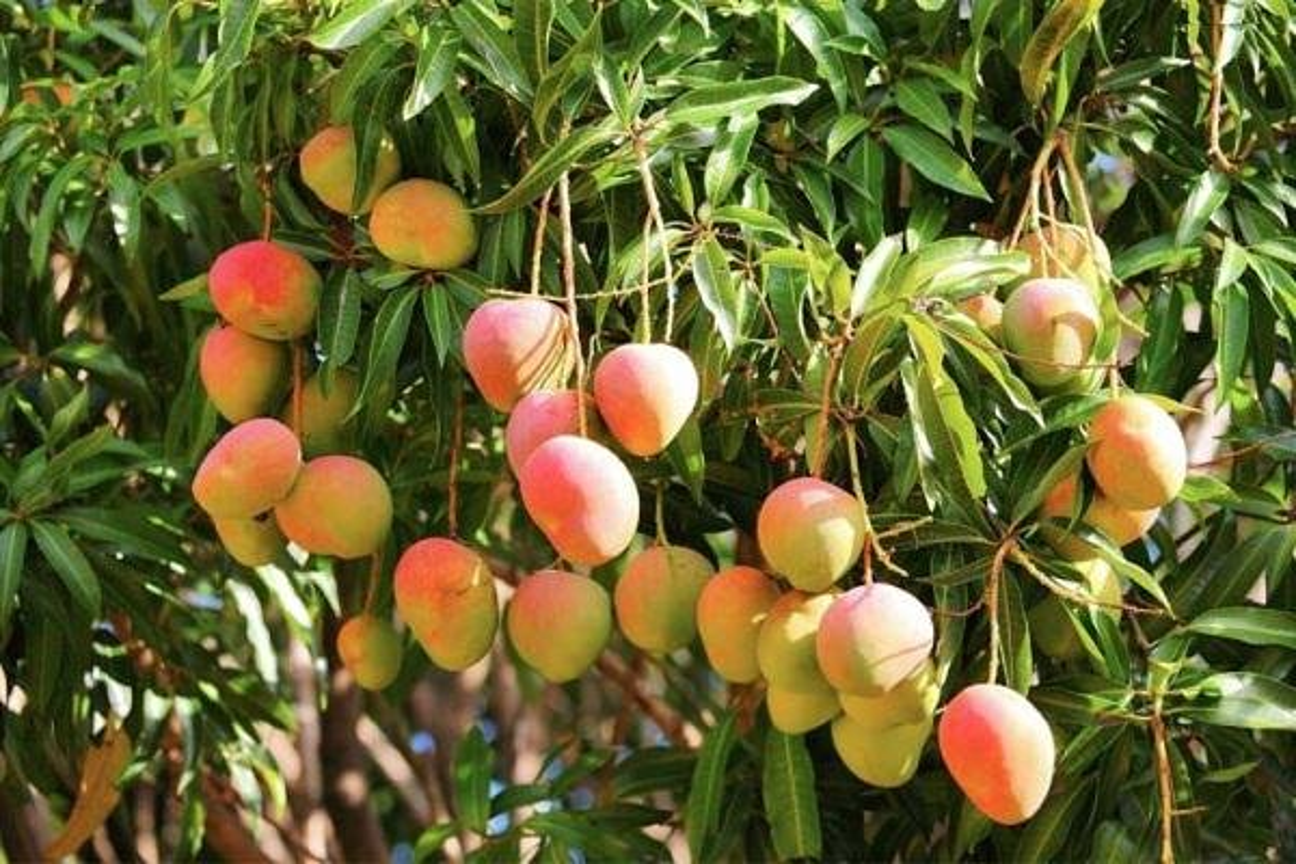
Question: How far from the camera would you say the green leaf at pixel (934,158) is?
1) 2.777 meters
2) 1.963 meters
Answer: 1

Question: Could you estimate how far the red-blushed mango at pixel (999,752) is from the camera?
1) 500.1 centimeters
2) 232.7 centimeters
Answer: 2

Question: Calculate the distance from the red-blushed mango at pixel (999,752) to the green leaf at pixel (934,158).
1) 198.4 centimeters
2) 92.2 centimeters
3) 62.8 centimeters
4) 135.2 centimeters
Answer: 3

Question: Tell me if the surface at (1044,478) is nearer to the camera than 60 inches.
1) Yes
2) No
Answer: 2

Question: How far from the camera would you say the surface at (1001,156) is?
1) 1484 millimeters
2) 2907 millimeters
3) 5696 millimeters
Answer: 2

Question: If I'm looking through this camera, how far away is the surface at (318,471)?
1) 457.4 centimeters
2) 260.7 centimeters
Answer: 2

